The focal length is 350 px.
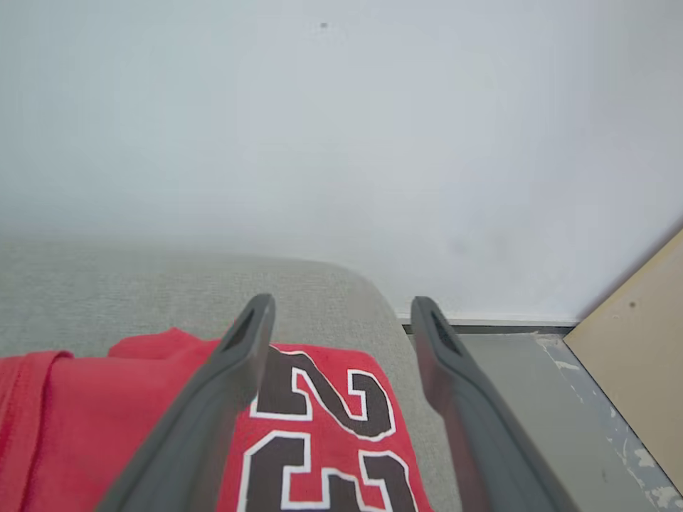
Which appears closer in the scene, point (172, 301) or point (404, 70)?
point (172, 301)

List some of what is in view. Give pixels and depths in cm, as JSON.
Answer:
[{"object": "grey floor strip", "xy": [532, 397], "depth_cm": 94.8}, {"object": "garment", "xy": [70, 434], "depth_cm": 16.5}]

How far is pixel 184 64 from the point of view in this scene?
374 mm

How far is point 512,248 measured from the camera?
28.62 inches

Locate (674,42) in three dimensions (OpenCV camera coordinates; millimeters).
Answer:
(481, -310, 473)

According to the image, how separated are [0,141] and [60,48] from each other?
5.19 inches

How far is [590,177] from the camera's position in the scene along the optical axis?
63.5cm

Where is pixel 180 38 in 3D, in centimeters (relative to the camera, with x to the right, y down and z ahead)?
(-16.5, -22.4, 35.7)

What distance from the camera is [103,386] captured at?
183 mm

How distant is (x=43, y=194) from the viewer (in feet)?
1.407

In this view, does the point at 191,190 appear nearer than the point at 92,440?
No

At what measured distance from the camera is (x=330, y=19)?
0.377m

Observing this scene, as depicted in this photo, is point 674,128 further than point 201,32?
Yes

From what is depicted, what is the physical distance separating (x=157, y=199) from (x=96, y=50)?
0.591 feet

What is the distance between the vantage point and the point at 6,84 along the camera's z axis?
0.344 m

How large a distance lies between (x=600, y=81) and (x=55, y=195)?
763mm

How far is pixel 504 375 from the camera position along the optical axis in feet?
3.215

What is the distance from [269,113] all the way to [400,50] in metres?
0.175
